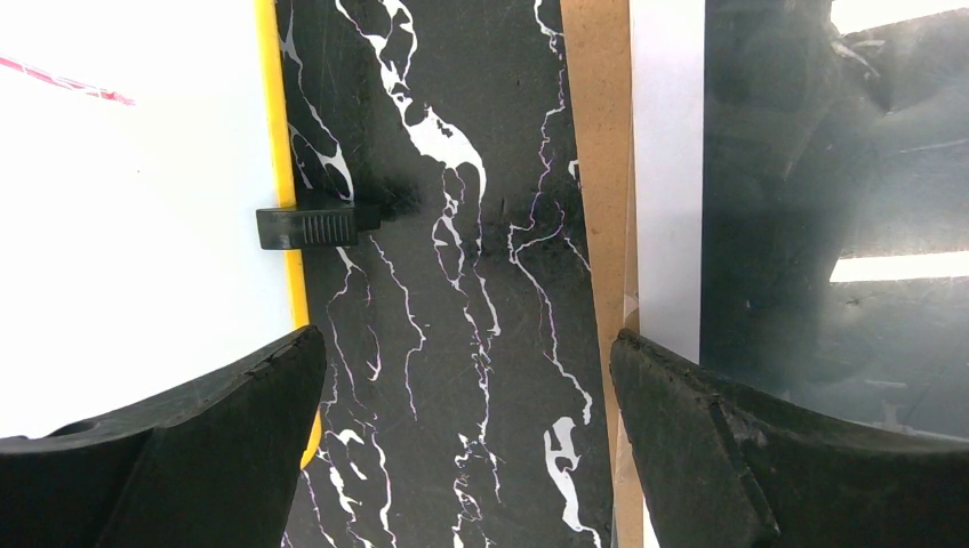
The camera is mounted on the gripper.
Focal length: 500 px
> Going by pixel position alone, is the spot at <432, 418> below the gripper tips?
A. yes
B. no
A
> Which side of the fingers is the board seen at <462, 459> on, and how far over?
left 0.3cm
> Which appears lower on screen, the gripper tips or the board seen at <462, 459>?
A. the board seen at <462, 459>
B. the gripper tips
A
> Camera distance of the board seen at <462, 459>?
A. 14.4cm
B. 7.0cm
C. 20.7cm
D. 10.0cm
C
